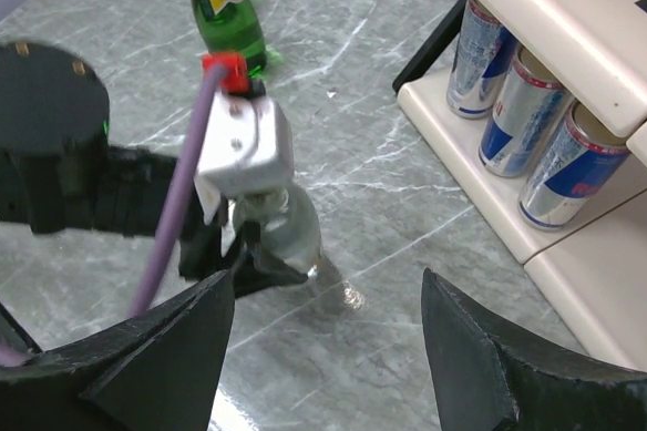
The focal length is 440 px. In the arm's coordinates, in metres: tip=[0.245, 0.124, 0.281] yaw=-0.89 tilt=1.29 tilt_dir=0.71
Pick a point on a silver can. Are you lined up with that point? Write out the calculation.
Silver can: at (485, 43)
Spot straight below the gripper: (371, 367)
Error right in the picture ~ 0.111 m
Error up in the picture ~ 0.248 m
Picture right, in the arm's axes = (cos(yaw), sin(yaw)) = (cos(-0.89), sin(-0.89)) = (0.629, -0.777)
Picture up, in the arm's axes = (-sin(yaw), cos(yaw)) = (0.777, 0.629)
Move = error right * picture right + error up * picture up = 0.111 * (0.629, -0.777) + 0.248 * (0.777, 0.629) = (0.263, 0.070) m
Target = tip + move = (0.245, 0.124) + (0.263, 0.070) = (0.508, 0.194) m
Length of the move = sqrt(0.263**2 + 0.070**2) = 0.272 m
Lined up (within 0.02 m)? 0.272 >= 0.02, so no
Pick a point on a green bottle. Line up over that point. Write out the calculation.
Green bottle: at (225, 16)
Spot straight below the gripper: (371, 367)
Error right in the picture ~ -0.139 m
Error up in the picture ~ 0.346 m
Picture right, in the arm's axes = (cos(yaw), sin(yaw)) = (cos(-0.89), sin(-0.89)) = (0.629, -0.777)
Picture up, in the arm's axes = (-sin(yaw), cos(yaw)) = (0.777, 0.629)
Move = error right * picture right + error up * picture up = -0.139 * (0.629, -0.777) + 0.346 * (0.777, 0.629) = (0.181, 0.326) m
Target = tip + move = (0.245, 0.124) + (0.181, 0.326) = (0.426, 0.450) m
Length of the move = sqrt(0.181**2 + 0.326**2) = 0.373 m
Lined up already (within 0.02 m)? 0.373 >= 0.02, so no
